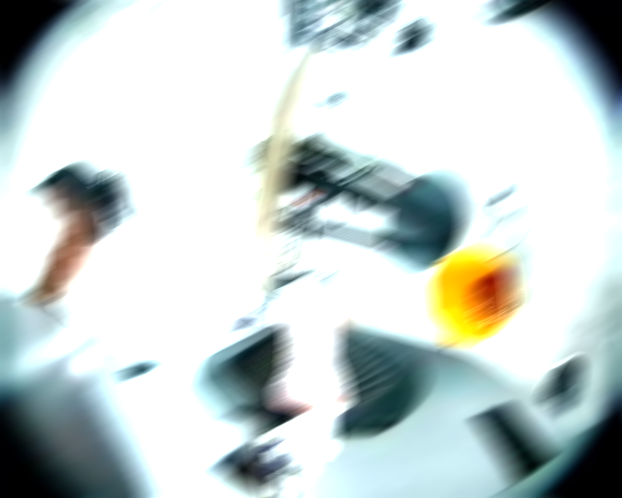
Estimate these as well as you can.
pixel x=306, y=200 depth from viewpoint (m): 4.13
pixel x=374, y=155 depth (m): 1.39
